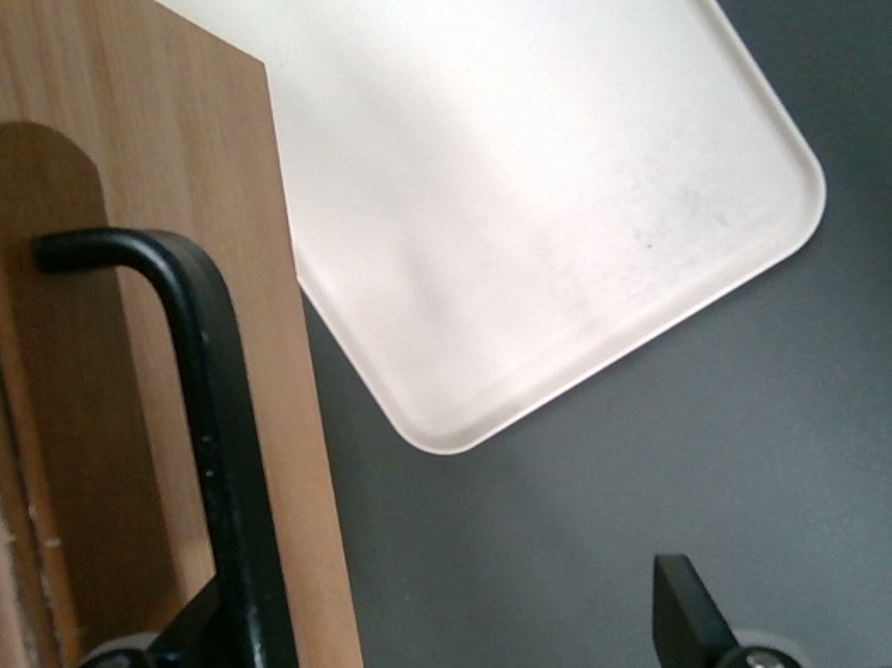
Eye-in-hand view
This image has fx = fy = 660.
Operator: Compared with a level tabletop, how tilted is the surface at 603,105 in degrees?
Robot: 0
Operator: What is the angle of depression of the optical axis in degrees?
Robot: 72
